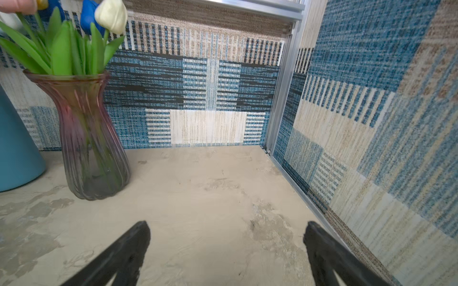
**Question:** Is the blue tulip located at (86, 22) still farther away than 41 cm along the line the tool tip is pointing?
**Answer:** nope

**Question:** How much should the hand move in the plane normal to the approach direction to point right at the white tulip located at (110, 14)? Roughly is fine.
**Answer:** left: 16 cm and up: 13 cm

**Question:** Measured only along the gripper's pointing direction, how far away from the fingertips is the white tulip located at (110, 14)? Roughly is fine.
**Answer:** 22 cm

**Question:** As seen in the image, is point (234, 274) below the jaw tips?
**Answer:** yep

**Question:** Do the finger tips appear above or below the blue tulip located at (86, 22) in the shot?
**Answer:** below

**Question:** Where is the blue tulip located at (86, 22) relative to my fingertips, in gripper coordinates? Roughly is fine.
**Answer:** left: 20 cm, up: 13 cm and forward: 22 cm

